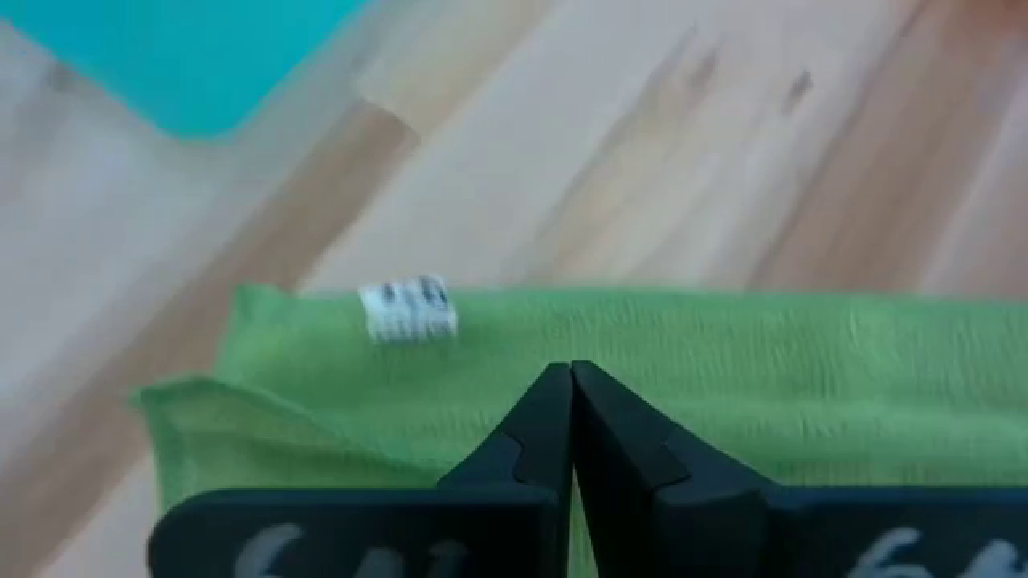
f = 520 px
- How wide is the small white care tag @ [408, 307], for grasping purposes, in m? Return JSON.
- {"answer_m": 0.021}
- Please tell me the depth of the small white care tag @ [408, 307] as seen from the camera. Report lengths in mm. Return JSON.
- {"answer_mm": 128}
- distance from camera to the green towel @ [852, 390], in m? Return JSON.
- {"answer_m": 0.117}
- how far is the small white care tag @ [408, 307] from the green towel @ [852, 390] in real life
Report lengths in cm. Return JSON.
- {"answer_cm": 10.5}
